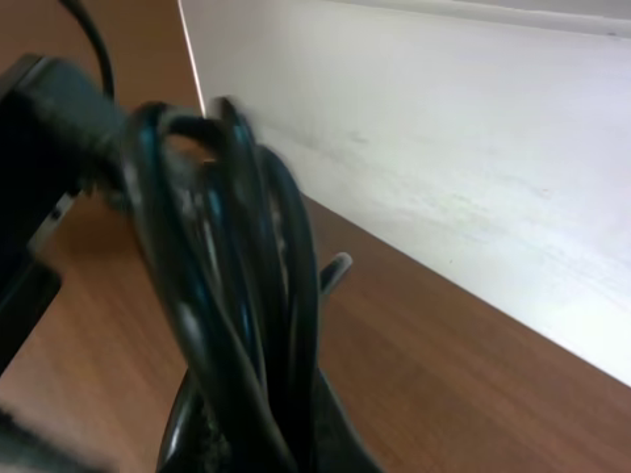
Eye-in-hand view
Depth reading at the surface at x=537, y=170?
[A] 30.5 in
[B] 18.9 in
[B] 18.9 in
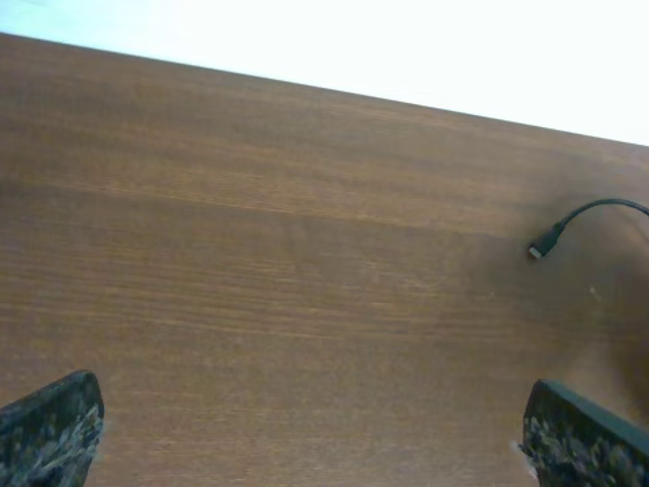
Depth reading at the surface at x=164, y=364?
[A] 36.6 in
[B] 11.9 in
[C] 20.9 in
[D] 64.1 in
[B] 11.9 in
